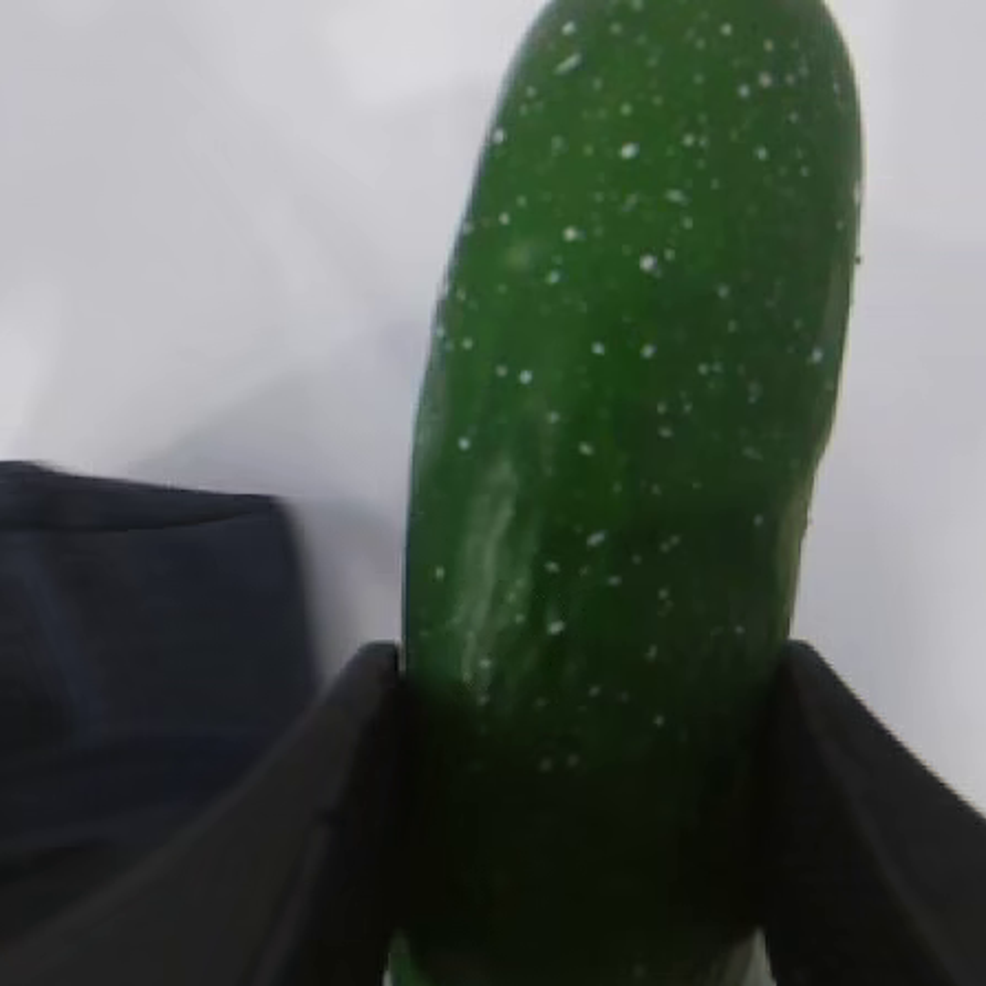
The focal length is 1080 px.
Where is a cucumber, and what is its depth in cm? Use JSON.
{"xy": [627, 398], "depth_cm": 9.6}
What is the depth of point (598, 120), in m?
0.097
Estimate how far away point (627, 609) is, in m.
0.098
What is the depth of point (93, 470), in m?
0.383
